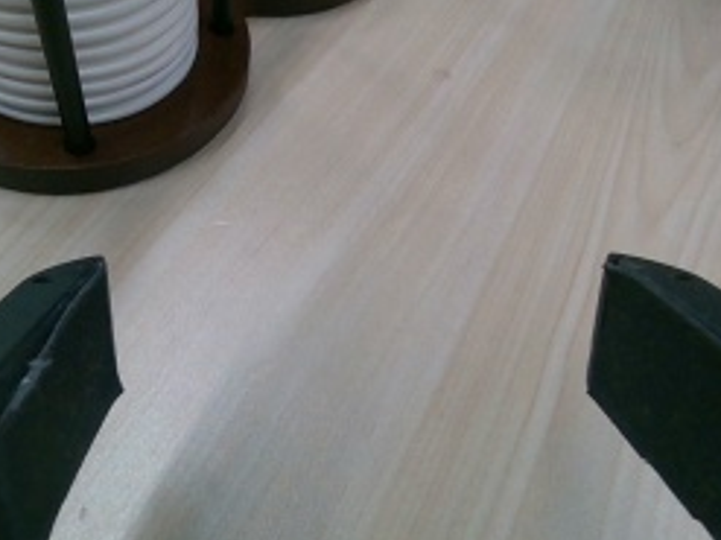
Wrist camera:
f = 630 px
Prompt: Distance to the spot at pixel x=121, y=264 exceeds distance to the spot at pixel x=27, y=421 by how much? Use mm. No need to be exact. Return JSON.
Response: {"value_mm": 90}

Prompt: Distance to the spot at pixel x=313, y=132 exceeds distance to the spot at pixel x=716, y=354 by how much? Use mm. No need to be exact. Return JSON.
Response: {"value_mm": 118}

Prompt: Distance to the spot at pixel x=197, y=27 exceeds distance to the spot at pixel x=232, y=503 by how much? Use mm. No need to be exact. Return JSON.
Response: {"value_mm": 49}

